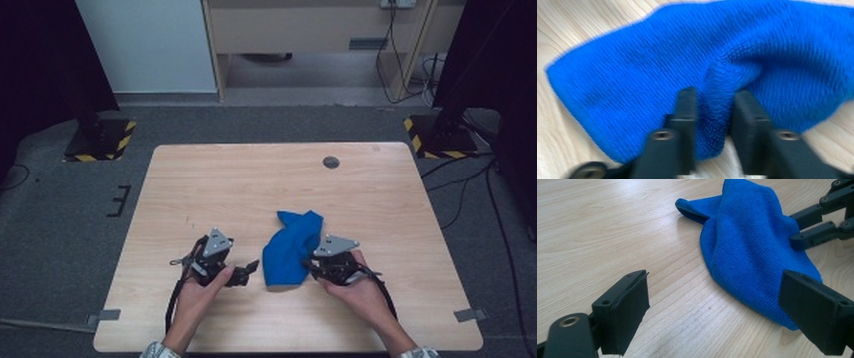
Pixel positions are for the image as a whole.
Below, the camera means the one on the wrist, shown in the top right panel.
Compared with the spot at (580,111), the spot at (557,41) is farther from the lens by 54 mm.
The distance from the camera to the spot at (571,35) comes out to 173 mm.
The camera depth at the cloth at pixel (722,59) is 96 mm.
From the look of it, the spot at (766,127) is 71 mm from the camera.
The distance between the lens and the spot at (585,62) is 124 mm.
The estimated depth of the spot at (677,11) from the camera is 118 mm.
